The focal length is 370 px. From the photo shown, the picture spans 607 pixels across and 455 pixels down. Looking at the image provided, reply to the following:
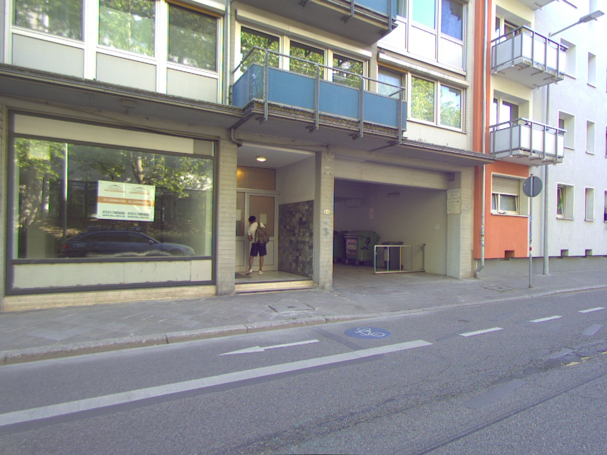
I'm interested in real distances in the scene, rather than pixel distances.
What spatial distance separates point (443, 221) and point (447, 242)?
77 cm

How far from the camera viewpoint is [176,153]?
26.2ft

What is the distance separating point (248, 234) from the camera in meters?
10.5

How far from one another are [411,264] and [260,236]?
652cm

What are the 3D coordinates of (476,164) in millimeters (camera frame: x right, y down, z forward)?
(5684, -1978, 12060)

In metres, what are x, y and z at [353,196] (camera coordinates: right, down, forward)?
(2.28, -1.35, 16.84)

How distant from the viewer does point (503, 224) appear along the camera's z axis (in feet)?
41.7

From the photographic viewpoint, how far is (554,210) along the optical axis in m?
15.1

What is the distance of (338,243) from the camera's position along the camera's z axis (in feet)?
54.2

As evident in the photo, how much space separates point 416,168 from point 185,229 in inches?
288

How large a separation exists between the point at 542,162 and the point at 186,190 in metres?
12.3

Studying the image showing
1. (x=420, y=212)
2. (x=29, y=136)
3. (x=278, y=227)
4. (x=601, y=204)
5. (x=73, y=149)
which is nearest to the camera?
(x=29, y=136)

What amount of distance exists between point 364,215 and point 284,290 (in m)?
8.57

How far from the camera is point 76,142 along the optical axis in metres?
7.15

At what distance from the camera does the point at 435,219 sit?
12.9m

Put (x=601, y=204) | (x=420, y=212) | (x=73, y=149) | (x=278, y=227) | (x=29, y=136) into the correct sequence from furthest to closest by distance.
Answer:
1. (x=601, y=204)
2. (x=420, y=212)
3. (x=278, y=227)
4. (x=73, y=149)
5. (x=29, y=136)

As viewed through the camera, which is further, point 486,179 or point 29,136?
point 486,179

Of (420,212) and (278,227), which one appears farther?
(420,212)

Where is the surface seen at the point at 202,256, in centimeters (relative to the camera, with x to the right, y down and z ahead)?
(-218, 61, 819)

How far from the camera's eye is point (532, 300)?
8514mm

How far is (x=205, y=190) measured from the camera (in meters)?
8.79

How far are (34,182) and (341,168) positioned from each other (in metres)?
8.80
